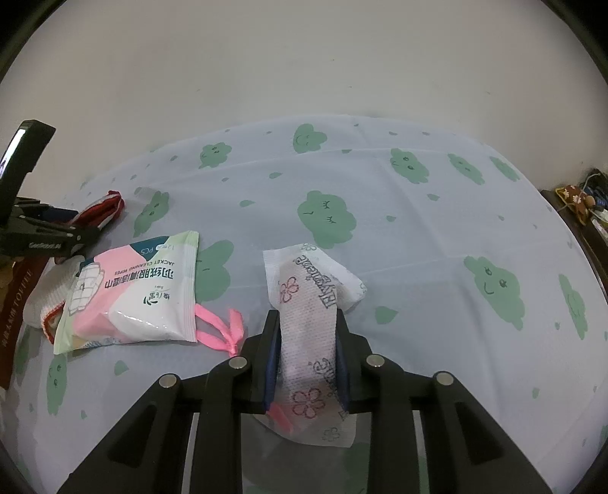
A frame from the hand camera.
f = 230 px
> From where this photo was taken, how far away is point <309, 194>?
20.2 centimeters
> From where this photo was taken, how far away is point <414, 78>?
25.6 centimeters
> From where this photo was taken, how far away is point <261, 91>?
28.0 centimeters
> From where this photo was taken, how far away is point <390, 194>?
19.6 centimeters
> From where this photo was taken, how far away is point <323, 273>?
11.6 centimeters
